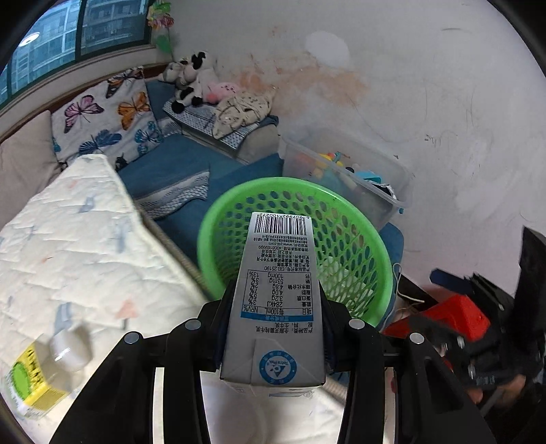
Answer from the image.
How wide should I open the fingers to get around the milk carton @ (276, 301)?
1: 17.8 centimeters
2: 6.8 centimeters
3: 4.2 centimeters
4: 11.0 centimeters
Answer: 3
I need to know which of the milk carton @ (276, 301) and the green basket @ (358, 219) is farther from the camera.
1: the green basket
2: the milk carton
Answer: 1
